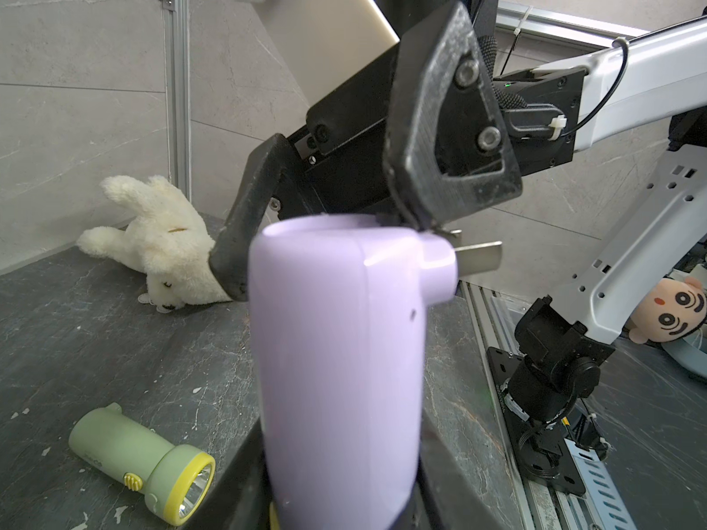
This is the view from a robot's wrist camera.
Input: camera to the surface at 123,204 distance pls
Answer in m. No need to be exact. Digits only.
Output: 0.43
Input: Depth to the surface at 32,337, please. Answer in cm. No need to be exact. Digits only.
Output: 34
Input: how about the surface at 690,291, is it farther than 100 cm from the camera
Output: no
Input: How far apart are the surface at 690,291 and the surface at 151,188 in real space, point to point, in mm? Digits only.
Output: 980
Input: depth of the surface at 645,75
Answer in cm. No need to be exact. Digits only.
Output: 22
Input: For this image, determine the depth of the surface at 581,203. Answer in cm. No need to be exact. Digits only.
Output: 63
